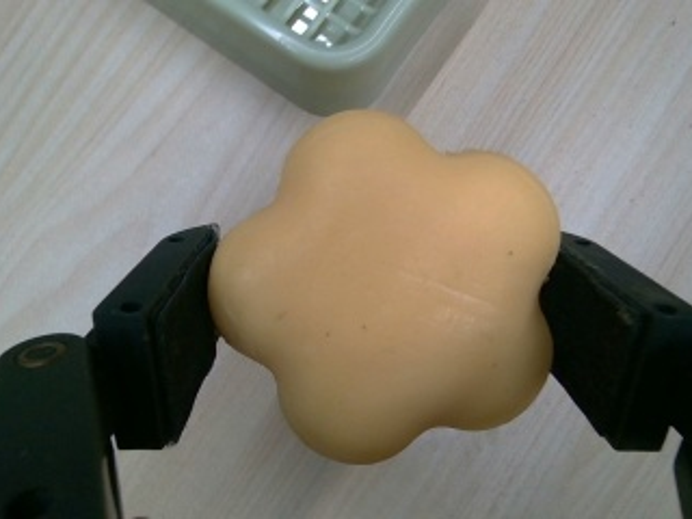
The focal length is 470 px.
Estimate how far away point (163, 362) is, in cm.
7.1
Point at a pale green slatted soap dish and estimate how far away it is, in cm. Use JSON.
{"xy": [323, 48], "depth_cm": 13.7}
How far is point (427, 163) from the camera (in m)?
0.084
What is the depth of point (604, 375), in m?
0.075
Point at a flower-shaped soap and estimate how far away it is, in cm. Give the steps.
Position in the image: (377, 275)
Endpoints: (294, 429), (503, 155)
Size in pixels = sqrt((503 - 294)**2 + (429 - 155)**2) = 345 px
True size ~ 6.1 cm
Depth = focal length * true size / size in pixels = 470 * 6.1 / 345 = 8.3 cm
